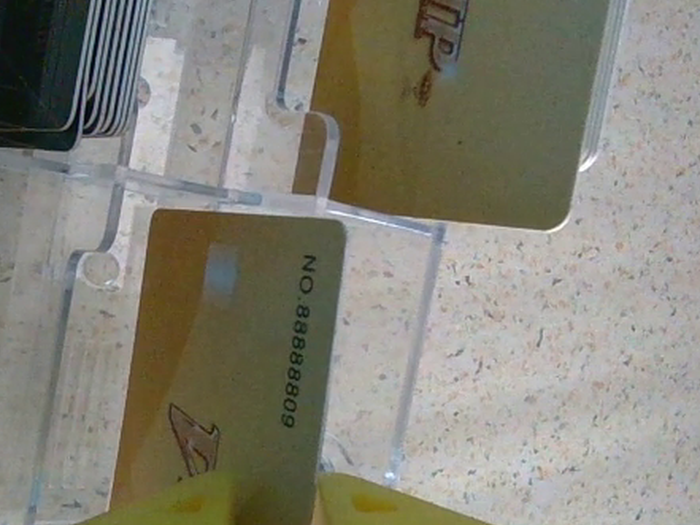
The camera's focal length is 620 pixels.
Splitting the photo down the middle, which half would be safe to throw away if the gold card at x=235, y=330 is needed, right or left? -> Right
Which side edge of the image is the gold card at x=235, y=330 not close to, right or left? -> Right
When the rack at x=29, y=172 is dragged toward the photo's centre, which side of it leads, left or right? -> Right
